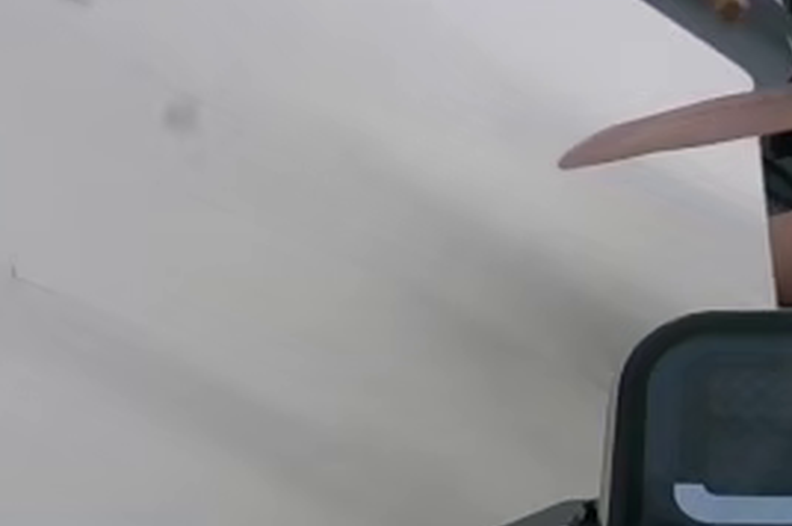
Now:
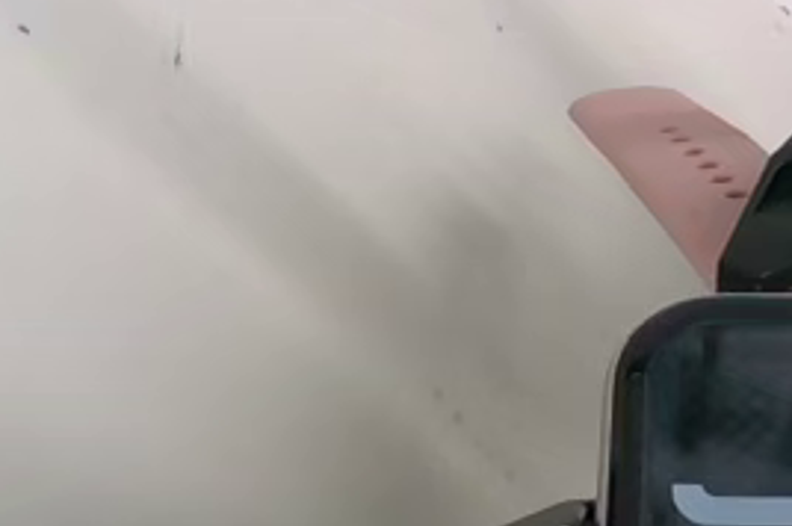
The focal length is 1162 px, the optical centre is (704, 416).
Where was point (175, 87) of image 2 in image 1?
[31, 302]
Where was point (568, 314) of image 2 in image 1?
[389, 395]
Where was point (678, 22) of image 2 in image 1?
[427, 160]
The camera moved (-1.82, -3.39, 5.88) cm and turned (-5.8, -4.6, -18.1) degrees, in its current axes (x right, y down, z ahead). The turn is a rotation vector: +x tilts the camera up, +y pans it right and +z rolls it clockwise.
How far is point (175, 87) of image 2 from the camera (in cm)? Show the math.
Match in image 1: (31, 302)
Lens distortion: small
Without the rotation = (31, 302) rotated by (5.8, 4.6, 18.1) degrees = (219, 3)
Parallax in y = 3 - 87 = -84 px
Pixels from centre = 3 - 416 = -413 px
Depth = (focal length * move down - pixels from centre * move ahead) / parallax = (1162 * (-3.39) - (-413) * 5.88) / (-84) = (-3939.18 - (-2428.44)) / (-84) = -1510.74 / (-84) = 18.0 cm
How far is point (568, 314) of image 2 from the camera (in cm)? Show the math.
Match in image 1: (389, 395)
Lens distortion: small
Without the rotation = (389, 395) rotated by (5.8, 4.6, 18.1) degrees = (523, 198)
Parallax in y = 198 - 314 = -116 px
Pixels from centre = 198 - 416 = -218 px
Depth = (focal length * move down - pixels from centre * move ahead) / parallax = (1162 * (-3.39) - (-218) * 5.88) / (-116) = (-3939.18 - (-1281.84)) / (-116) = -2657.34 / (-116) = 22.9 cm
